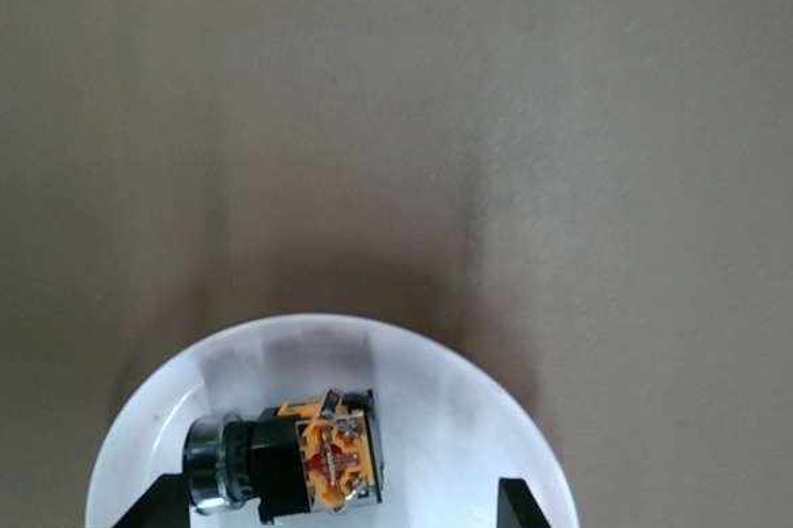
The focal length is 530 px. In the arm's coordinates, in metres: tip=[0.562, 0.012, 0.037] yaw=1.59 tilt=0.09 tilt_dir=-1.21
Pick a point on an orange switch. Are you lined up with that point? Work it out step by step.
Orange switch: at (291, 456)
Spot straight below the gripper: (353, 473)
Offset right in the picture ≈ -0.020 m
Offset up in the picture ≈ 0.007 m
Picture right, in the arm's axes = (cos(yaw), sin(yaw)) = (cos(1.59), sin(1.59)) = (-0.019, 1.000)
Picture up, in the arm's axes = (-sin(yaw), cos(yaw)) = (-1.000, -0.019)
Move = offset right · picture right + offset up · picture up = -0.020 · (-0.019, 1.000) + 0.007 · (-1.000, -0.019) = (-0.007, -0.020) m
Goal = tip + move = (0.562, 0.012) + (-0.007, -0.020) = (0.555, -0.008) m
Length of the move = √((-0.007)² + (-0.020)²) = 0.021 m
Lined up (within 0.02 m)? 0.021 ≥ 0.02, so no
